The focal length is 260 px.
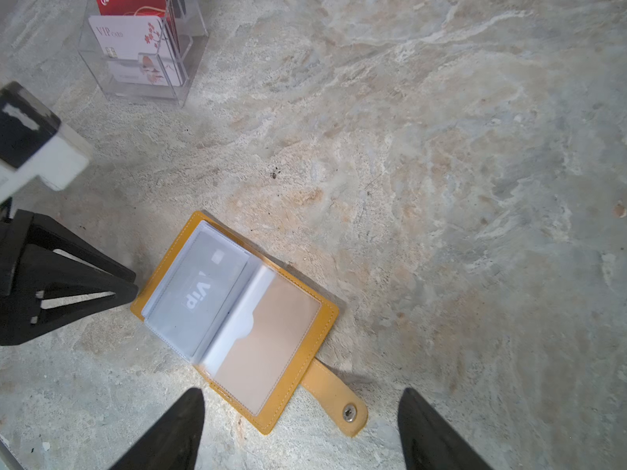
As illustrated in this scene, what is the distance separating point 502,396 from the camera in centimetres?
18.2

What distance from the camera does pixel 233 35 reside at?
0.311 meters

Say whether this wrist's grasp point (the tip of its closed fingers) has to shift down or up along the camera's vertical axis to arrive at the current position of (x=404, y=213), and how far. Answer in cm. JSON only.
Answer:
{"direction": "up", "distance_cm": 7.2}

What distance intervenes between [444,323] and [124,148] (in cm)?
35.5

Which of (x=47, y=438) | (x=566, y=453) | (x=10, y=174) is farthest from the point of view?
(x=47, y=438)

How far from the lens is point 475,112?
244mm

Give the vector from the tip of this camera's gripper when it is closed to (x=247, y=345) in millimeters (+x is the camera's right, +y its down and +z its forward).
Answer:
(-46, 26, 112)

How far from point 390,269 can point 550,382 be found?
0.122 m

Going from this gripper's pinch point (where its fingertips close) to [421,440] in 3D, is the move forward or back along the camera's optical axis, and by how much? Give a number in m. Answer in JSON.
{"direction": "back", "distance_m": 0.018}

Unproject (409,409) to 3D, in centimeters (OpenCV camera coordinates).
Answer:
(2.9, 5.1, 8.1)

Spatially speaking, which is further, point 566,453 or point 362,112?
point 362,112

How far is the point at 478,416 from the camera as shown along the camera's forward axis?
18.0 cm

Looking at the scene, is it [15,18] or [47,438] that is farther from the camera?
[15,18]

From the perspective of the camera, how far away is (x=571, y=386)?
180 millimetres

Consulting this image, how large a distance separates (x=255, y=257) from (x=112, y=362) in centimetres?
16.0

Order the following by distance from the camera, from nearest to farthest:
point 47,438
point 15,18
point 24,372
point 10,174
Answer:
point 10,174 → point 47,438 → point 24,372 → point 15,18

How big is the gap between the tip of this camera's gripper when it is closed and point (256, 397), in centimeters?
12.6

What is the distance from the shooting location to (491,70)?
254 mm

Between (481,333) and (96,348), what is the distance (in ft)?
1.066

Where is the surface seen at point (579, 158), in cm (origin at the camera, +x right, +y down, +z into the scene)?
(20.3, -5.4, 22.2)

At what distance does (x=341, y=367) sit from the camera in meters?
0.198

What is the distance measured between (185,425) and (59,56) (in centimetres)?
49.6

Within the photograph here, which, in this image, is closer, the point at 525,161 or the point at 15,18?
the point at 525,161

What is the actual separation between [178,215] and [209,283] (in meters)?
0.082

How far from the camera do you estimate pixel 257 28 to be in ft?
1.011

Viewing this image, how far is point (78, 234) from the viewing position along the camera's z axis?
0.264 meters

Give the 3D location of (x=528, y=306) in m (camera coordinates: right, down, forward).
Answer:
(0.152, 0.049, 0.196)
